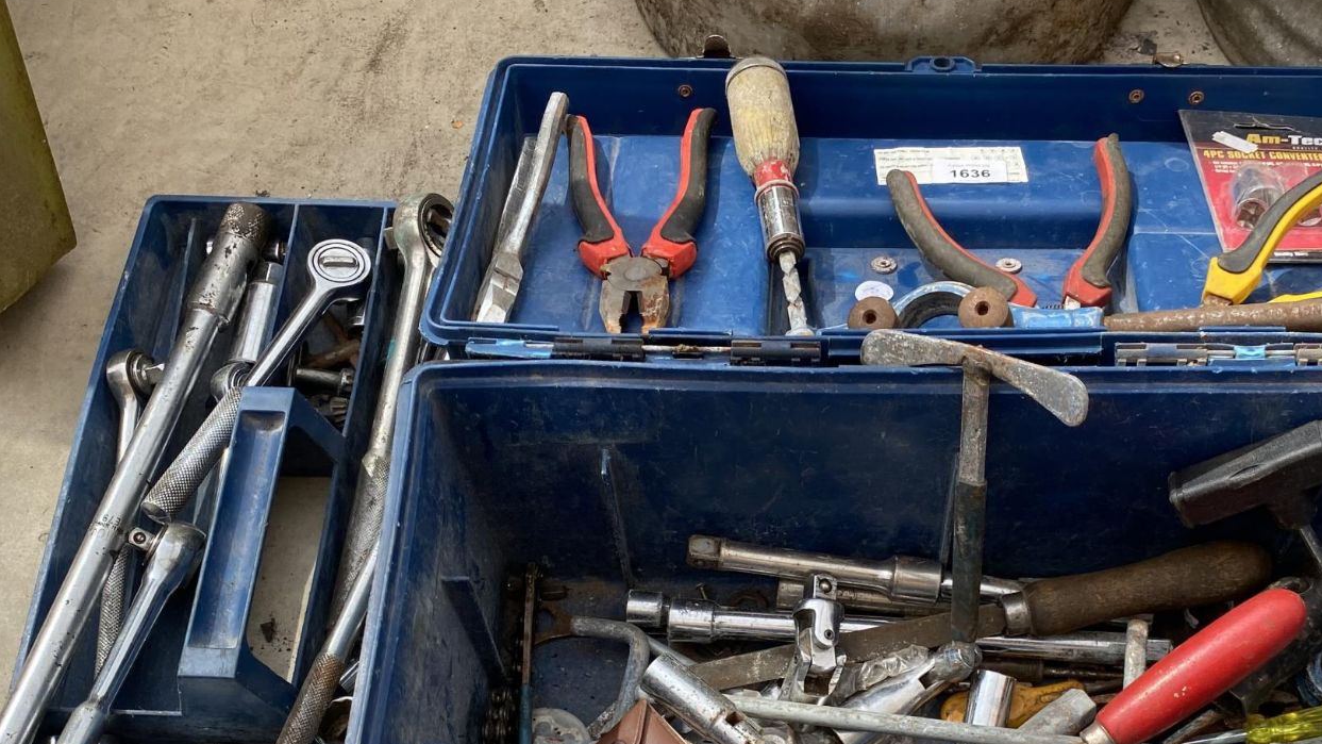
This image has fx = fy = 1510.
I'd like to know the width of the red handled pliers @ (1011, 284).
99 millimetres.

Please determine how far apart the tool box lid @ (970, 188) and the yellow handled pliers @ (1297, 209) are.
149 millimetres.

What distance is the red handled pliers @ (1011, 284) from the camera at?
675 millimetres.

